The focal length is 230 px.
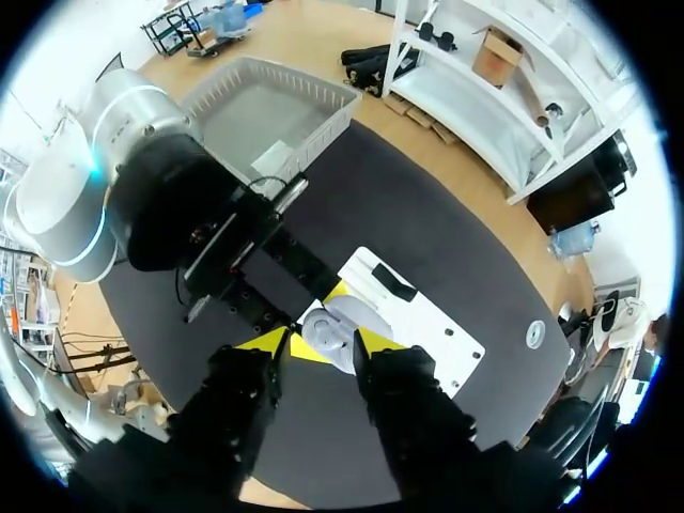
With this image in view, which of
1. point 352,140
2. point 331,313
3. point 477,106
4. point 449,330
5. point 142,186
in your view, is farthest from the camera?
point 477,106

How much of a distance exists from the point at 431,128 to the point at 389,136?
330mm

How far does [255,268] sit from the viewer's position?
33.6cm

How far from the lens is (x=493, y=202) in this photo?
115.2 cm

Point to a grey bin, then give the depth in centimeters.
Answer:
(268, 107), 40.5 centimeters

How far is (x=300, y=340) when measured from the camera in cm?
13.7

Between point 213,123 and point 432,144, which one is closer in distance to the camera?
point 213,123

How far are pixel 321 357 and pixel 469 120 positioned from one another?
1.62 meters

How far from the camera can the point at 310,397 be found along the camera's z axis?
29.7 cm

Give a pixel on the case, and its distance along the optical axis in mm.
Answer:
(333,330), 127 mm

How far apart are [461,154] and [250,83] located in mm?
1346

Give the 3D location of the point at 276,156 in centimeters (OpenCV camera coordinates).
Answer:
(-9.5, -16.8, 37.8)

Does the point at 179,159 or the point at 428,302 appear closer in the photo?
the point at 179,159

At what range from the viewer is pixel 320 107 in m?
0.39

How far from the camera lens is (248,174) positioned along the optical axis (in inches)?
14.60

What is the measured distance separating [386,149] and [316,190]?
0.15 metres

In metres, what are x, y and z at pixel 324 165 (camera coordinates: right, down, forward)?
(-0.008, -0.145, 0.372)

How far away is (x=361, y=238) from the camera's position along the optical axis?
1.132 ft

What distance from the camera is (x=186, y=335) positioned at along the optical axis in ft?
1.02
